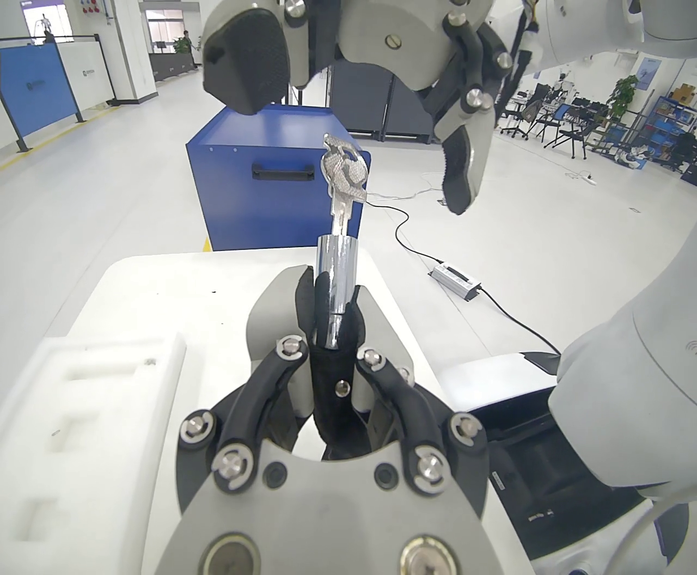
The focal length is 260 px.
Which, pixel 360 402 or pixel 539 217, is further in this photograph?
pixel 539 217

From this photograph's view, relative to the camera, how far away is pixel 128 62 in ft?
13.717

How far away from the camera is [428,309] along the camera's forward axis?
1413mm

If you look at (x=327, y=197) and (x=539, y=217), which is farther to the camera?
(x=539, y=217)

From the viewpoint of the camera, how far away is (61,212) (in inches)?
70.59

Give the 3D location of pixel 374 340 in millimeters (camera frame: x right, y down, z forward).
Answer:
(15, 17, 94)

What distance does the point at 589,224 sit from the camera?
247.0 cm

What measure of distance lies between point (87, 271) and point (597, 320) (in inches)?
117.37

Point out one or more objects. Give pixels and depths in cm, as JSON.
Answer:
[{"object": "lock", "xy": [337, 273], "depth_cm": 11.4}, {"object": "key", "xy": [345, 173], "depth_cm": 12.4}]

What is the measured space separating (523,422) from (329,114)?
1.249 metres

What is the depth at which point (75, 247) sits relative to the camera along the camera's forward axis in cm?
151.0

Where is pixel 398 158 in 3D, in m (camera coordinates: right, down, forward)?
(0.871, -1.778, 3.412)

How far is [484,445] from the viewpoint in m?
0.067

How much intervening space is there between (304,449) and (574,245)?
112.05 inches

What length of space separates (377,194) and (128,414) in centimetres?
256.1

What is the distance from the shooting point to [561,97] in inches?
199.59

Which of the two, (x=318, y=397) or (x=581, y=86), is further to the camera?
(x=581, y=86)

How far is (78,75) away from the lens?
3.516m
